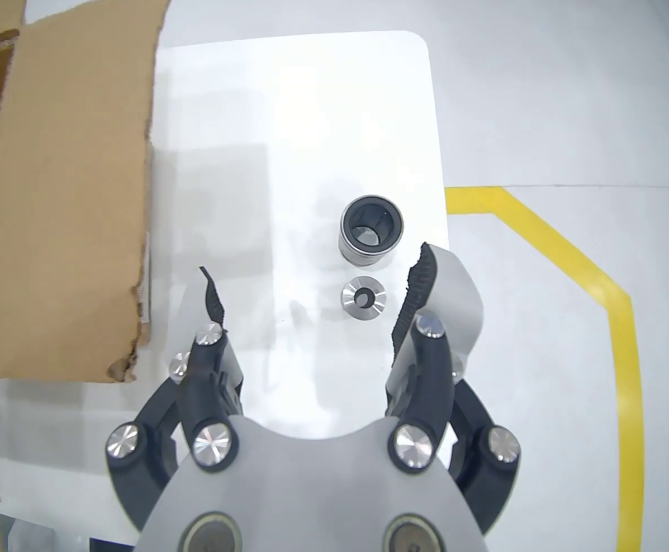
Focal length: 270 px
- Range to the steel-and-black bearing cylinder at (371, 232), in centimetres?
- It's about 28.8 cm away.
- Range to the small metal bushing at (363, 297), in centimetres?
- It's about 23.4 cm away.
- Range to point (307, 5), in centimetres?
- It's about 102.2 cm away.
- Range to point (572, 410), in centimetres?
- It's about 79.9 cm away.
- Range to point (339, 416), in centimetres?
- It's about 26.9 cm away.
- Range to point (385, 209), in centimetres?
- It's about 22.1 cm away.
